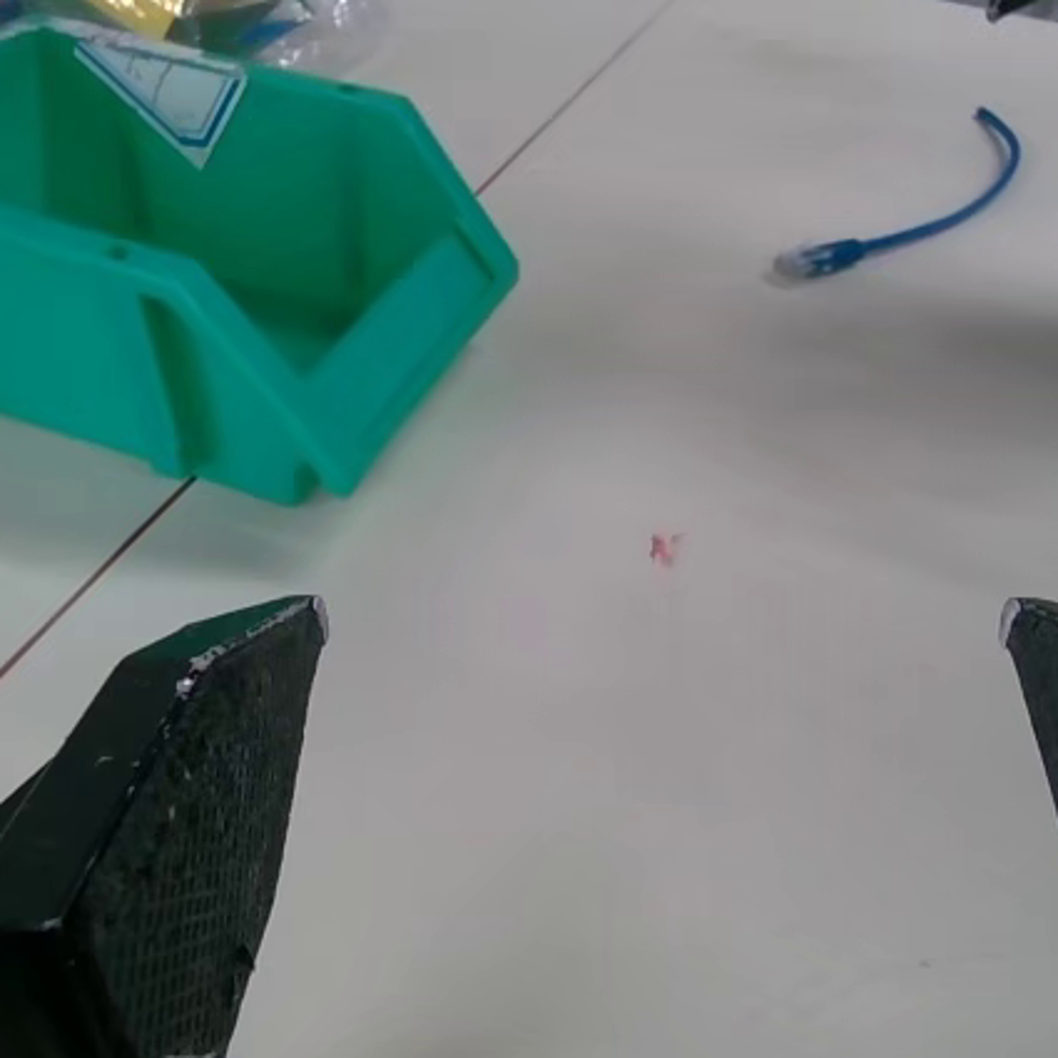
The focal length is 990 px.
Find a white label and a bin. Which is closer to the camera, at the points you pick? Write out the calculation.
White label: at (177, 83), depth ≈ 29.7 cm
Bin: at (150, 307), depth ≈ 22.7 cm
Compare the depths: 22.7 < 29.7
Answer: bin
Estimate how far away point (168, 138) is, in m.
0.312
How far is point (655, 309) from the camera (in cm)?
35.2
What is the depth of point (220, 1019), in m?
0.072
